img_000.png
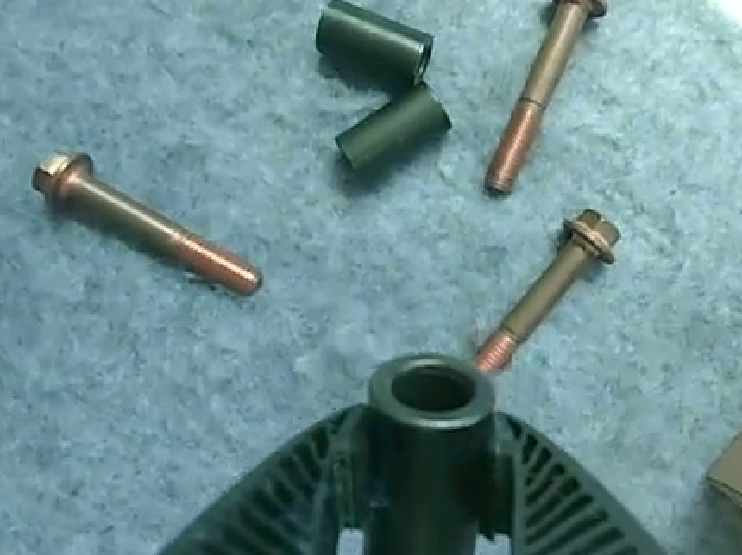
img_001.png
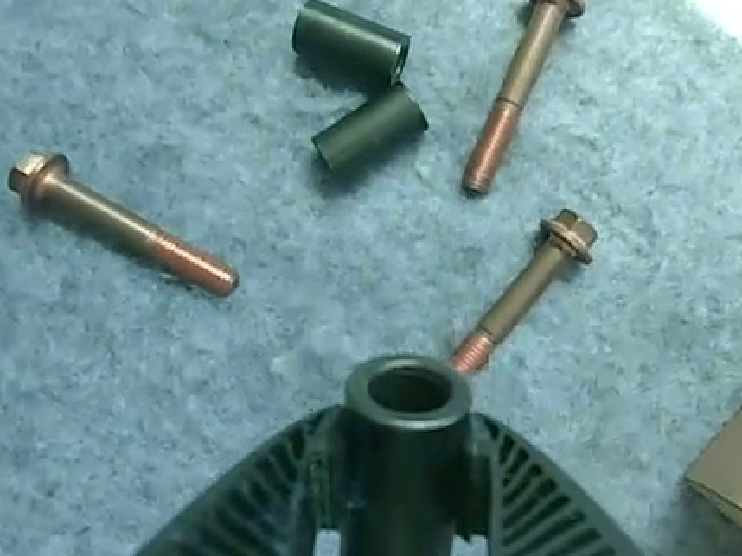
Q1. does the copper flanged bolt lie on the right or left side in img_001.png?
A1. Left

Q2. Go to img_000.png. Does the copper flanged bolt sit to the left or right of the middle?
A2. Left

